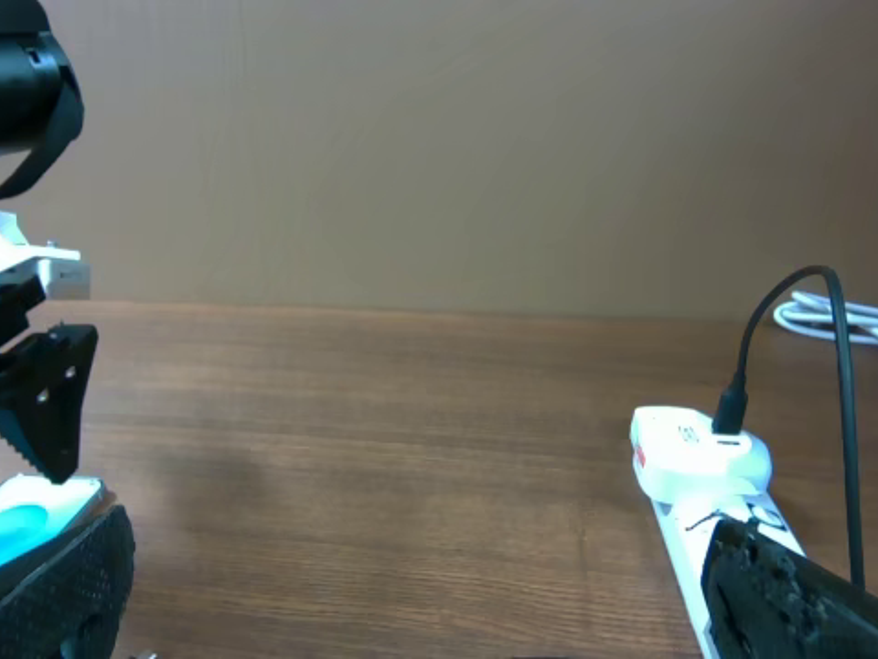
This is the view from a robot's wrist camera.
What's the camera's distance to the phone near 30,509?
354 millimetres
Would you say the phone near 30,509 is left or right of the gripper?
left
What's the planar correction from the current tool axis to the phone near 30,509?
236 millimetres to the left, 175 millimetres down
